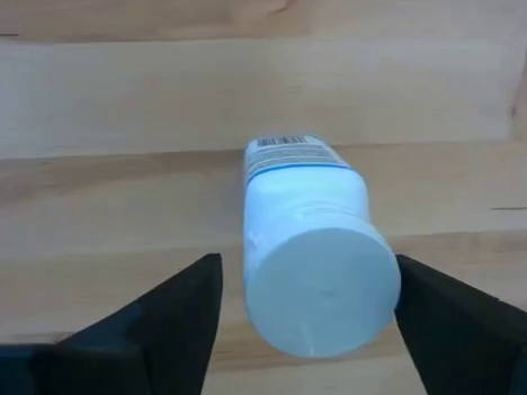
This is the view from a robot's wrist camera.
How far above or below the gripper's pointing line is the white medicine bottle in the wrist camera image, in centimeters? 1.9cm up
Give me the depth of the white medicine bottle. (Unit: centimeters) 8.2cm
